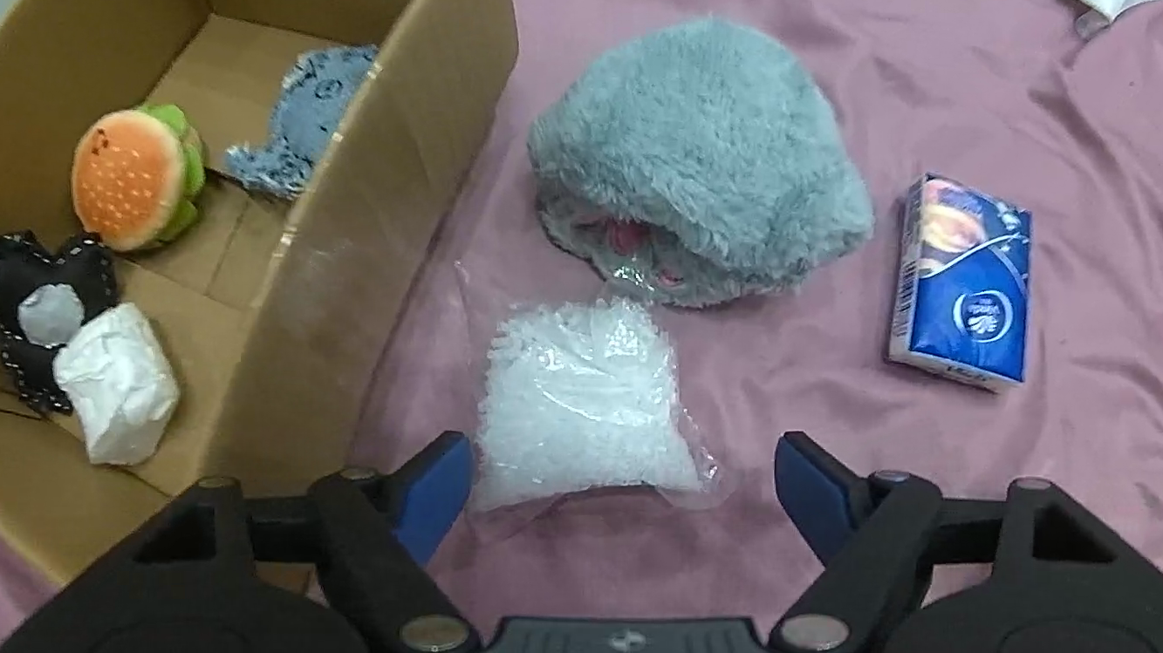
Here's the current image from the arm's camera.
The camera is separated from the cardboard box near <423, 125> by 15.7 cm.
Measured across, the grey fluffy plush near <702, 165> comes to 9.9 cm.
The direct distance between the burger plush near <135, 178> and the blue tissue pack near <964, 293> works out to 28.4 cm.
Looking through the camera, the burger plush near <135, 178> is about 16.9 cm away.
